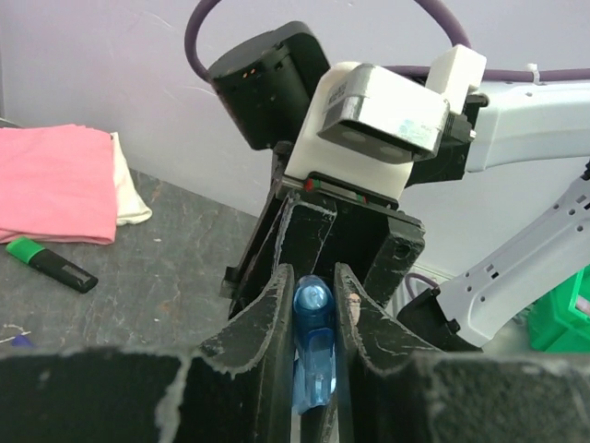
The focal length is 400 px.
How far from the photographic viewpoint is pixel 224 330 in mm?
87

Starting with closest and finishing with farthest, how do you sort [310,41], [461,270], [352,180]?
[352,180], [310,41], [461,270]

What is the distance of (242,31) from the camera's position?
1.978 ft

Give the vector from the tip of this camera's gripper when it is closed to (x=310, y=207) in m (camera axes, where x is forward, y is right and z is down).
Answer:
(0.022, -0.001, -0.025)

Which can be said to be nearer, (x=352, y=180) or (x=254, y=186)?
(x=352, y=180)

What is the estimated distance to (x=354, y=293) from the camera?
0.108 meters

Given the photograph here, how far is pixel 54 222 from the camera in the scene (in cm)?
51.6

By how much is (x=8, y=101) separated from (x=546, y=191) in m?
0.948

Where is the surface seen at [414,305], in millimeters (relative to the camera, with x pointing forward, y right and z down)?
(444, 136, 95)

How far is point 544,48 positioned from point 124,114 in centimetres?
66.9

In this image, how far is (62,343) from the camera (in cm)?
42.0

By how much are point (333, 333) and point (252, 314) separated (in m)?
0.032

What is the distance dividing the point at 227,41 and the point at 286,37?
44.5 cm

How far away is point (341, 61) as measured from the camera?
23.56 inches

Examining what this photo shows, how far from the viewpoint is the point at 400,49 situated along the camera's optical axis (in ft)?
1.889

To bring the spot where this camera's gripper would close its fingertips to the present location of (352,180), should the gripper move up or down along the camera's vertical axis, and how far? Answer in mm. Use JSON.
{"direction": "up", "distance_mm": 39}

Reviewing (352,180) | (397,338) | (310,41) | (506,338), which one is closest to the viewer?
(397,338)

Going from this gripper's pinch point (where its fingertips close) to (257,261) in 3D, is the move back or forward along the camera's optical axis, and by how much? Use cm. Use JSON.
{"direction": "forward", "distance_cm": 5.2}

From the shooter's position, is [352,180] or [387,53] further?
[387,53]

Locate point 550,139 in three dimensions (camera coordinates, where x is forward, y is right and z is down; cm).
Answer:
(26.8, 18.1, -5.8)

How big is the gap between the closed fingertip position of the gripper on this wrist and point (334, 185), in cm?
5.5

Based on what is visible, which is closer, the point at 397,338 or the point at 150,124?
the point at 397,338

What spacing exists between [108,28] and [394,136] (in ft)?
2.112

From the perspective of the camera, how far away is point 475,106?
237 millimetres

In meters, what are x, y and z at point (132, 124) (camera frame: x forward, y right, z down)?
(0.710, -0.281, -0.169)

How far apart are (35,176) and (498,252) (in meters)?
0.586

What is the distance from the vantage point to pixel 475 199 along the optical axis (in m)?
0.677
